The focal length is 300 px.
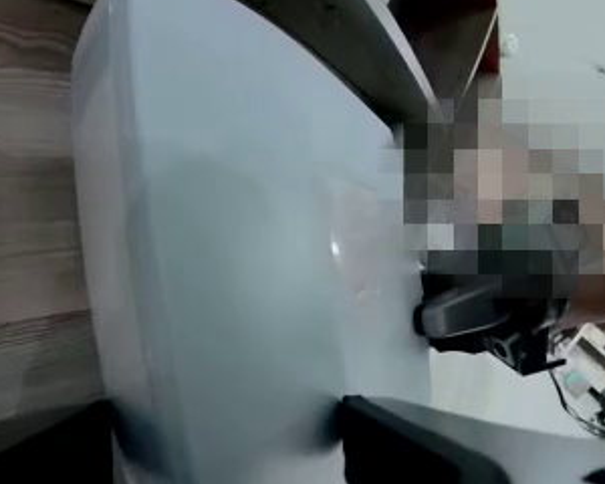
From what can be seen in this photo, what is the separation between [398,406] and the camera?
91 mm

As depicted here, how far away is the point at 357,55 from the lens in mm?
270

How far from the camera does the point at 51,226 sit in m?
0.198

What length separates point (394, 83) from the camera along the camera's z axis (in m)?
0.312

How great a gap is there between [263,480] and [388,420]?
4.3cm

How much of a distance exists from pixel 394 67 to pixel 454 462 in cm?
29.0

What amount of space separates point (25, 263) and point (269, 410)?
24.8cm

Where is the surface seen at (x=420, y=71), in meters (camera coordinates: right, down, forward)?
(0.111, -0.151, 0.260)

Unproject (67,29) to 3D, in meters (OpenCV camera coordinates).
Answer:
(-0.144, -0.146, 0.139)

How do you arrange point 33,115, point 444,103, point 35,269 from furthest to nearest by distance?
point 444,103, point 35,269, point 33,115

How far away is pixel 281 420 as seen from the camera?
0.092 meters

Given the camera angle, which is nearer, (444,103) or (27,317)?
(27,317)

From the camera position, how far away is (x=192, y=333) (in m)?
0.071

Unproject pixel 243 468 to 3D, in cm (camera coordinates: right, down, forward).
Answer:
(-1.4, 6.7, 7.6)

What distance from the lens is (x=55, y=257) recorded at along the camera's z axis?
21.2 centimetres

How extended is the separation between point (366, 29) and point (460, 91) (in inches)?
11.57

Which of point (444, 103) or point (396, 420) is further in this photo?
point (444, 103)

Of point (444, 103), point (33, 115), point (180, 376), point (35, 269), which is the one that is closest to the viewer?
point (180, 376)

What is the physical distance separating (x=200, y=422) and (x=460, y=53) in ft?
1.780

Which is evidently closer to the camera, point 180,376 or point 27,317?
point 180,376

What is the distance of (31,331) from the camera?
0.204 metres

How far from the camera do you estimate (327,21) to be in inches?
8.36

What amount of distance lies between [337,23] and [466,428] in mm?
252
